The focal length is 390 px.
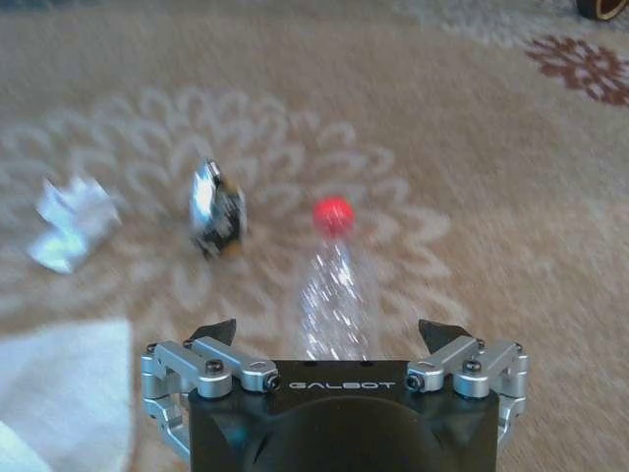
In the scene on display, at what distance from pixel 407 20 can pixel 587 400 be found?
0.61 meters

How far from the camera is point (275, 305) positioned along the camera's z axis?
0.951 feet

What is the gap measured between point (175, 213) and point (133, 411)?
0.529 ft

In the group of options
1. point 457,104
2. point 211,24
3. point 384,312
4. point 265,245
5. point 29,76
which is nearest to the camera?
point 384,312

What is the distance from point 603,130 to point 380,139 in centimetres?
31.9

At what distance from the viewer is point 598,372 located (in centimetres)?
28.7

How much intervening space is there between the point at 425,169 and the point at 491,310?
0.17 m

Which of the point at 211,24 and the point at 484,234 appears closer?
the point at 484,234

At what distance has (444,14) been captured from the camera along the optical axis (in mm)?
678

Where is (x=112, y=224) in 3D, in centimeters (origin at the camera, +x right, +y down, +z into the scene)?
(-16.1, -1.1, 31.3)

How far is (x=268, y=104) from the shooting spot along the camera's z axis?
44.6 cm

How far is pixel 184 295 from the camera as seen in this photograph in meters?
0.29

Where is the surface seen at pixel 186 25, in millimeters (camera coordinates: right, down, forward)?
(-174, -301, 539)

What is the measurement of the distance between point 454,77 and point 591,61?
0.929 ft

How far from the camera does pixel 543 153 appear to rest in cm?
45.3

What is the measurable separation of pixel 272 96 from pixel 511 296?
333mm

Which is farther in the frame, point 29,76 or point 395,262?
point 29,76

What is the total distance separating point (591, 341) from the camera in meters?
0.30

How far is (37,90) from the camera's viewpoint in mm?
412

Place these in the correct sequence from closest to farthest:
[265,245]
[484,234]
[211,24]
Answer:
[265,245] < [484,234] < [211,24]

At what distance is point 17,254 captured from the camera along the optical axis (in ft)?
0.95

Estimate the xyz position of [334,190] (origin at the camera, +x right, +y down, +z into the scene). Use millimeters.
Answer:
(24, -47, 372)

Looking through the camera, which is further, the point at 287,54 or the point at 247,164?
the point at 287,54
